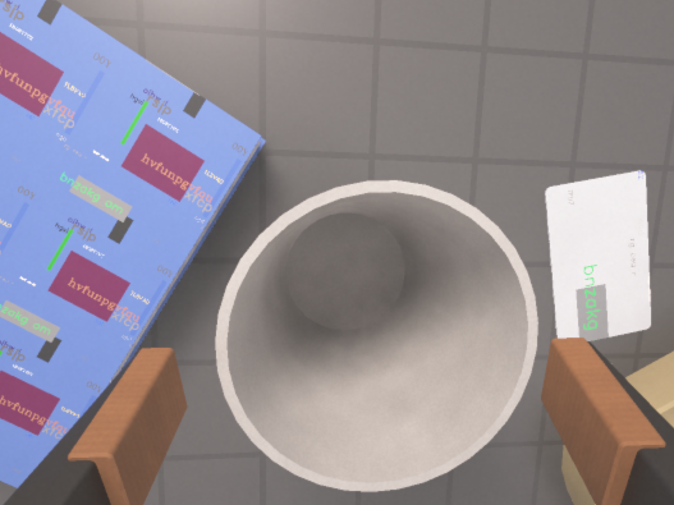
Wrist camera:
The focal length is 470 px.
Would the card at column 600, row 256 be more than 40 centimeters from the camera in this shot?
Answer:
No
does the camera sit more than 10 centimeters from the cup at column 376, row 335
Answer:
Yes
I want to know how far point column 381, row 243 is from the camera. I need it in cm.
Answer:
22.5 centimeters
